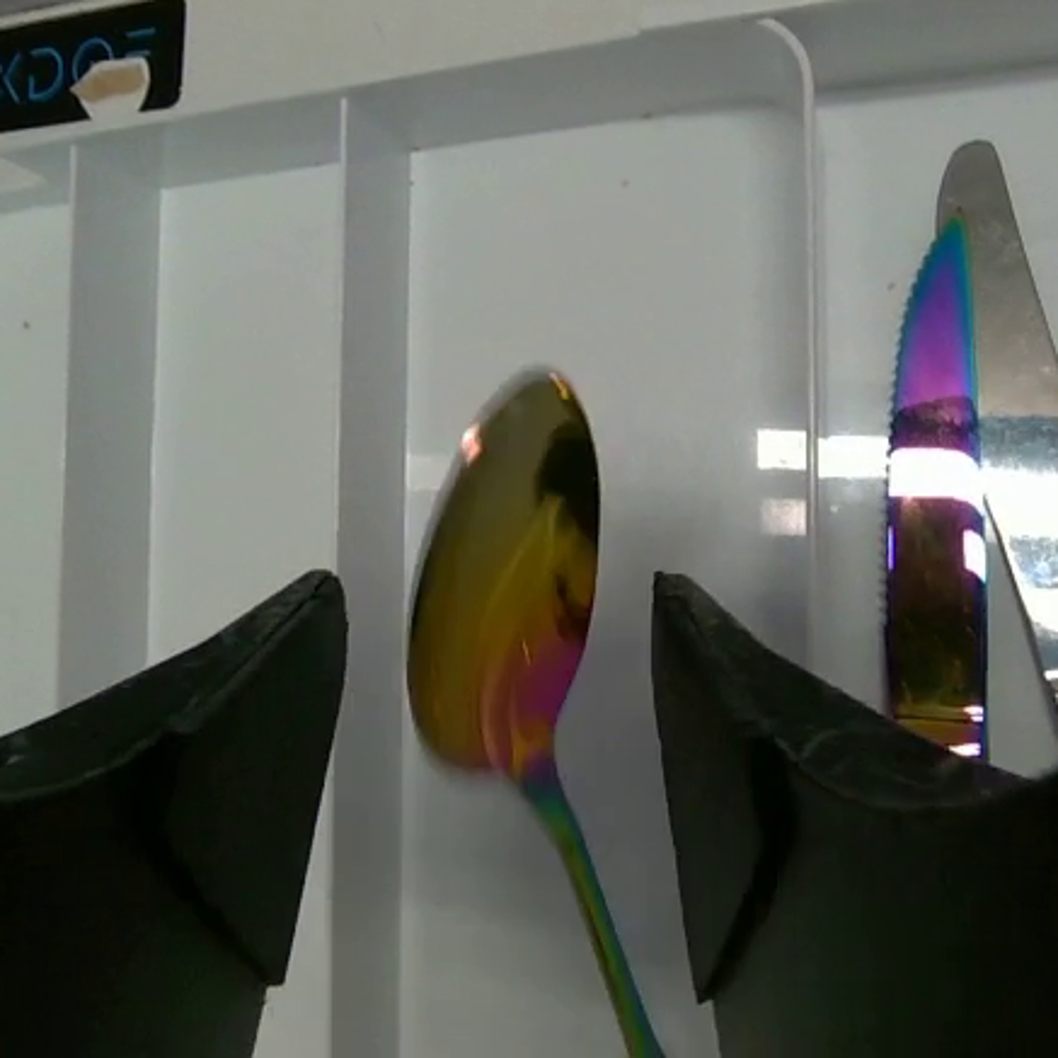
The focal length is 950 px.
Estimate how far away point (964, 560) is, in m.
0.19
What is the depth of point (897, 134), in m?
0.20
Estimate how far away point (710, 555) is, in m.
0.21
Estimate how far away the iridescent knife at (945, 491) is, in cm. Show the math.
Real size: about 1.8 cm
Endpoints: (887, 491), (979, 491)
Size in pixels = 979 - 887 = 92 px
Distance = focal length * real size / size in pixels = 950 * 1.8 / 92 = 18.6 cm
